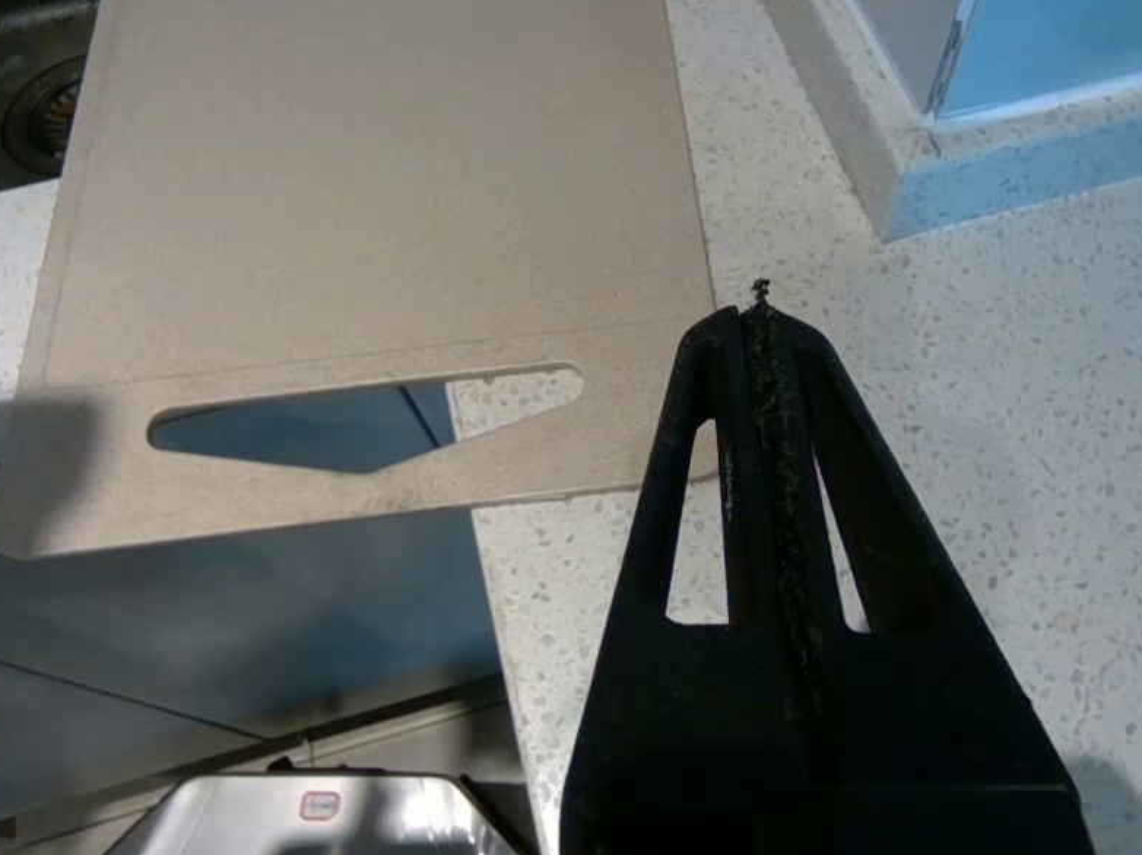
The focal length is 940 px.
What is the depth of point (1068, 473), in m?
0.300
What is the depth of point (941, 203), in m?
0.332
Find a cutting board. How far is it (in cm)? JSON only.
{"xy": [365, 136], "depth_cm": 34.2}
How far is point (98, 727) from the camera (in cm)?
65.5
